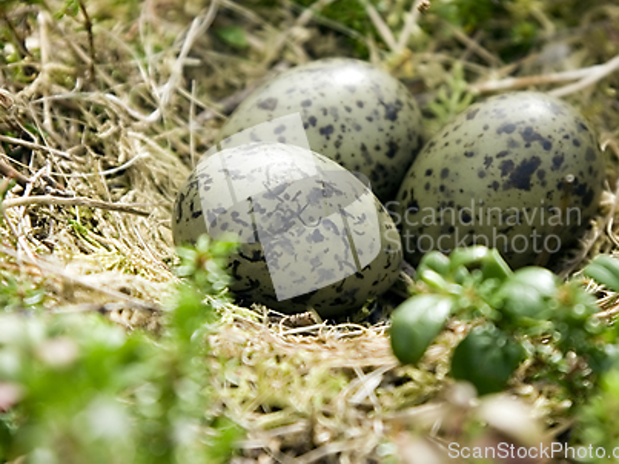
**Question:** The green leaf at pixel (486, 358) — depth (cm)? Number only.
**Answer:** 18.6

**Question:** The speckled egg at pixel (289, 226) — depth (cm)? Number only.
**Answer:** 22.5

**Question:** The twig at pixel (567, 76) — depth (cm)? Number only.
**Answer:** 29.1

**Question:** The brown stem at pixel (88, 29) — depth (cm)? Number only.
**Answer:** 25.5

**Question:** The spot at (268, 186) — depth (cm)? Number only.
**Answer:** 22.5

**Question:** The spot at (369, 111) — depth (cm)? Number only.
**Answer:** 25.5

